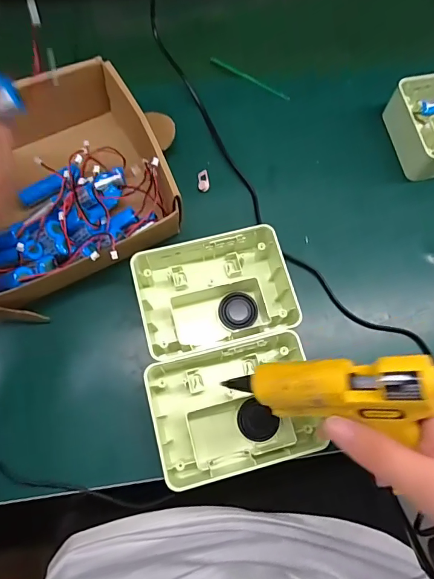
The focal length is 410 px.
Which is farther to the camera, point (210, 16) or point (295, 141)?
point (210, 16)

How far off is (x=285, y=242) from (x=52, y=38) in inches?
15.88

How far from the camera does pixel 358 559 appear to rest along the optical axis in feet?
1.324

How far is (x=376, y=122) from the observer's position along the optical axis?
499 millimetres

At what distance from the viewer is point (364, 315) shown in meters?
0.424

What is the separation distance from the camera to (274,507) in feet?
1.472

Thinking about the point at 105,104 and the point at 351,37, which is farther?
the point at 351,37

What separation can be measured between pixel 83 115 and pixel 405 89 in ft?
1.183

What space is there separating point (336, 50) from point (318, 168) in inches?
7.64

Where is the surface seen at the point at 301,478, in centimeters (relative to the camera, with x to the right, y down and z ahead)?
(9.2, 20.7, 44.9)

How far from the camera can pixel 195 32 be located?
1.946 ft

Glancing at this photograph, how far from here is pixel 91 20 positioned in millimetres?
552

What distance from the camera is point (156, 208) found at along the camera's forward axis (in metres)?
0.408

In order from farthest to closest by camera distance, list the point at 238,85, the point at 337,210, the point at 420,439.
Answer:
the point at 238,85, the point at 337,210, the point at 420,439

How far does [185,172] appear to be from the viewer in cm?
46.1

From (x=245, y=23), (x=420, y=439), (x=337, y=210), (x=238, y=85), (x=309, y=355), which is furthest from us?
(x=245, y=23)

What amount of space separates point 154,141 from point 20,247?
155mm

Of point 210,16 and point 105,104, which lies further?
point 210,16

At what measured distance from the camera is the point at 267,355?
1.283ft

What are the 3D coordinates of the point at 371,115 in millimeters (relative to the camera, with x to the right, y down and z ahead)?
(189, -213, 503)

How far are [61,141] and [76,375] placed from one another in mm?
250

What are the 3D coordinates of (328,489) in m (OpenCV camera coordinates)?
(0.120, 0.215, 0.441)

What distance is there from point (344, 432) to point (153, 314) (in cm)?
21.8
